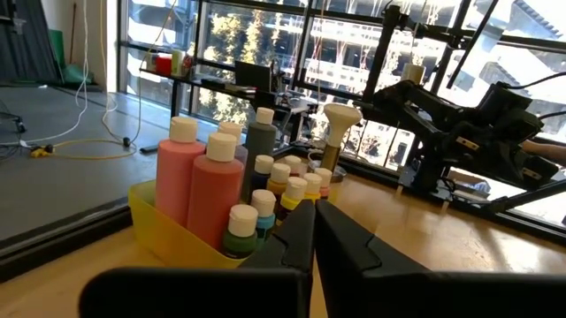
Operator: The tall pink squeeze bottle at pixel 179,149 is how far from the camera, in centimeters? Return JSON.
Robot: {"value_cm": 29.6}
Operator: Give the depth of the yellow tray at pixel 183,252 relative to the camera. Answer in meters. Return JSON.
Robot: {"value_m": 0.303}
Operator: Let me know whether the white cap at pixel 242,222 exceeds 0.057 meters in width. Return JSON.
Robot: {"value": false}
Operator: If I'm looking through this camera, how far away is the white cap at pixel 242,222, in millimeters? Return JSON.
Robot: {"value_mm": 278}
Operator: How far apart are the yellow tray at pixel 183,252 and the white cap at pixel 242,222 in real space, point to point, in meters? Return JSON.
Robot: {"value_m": 0.080}
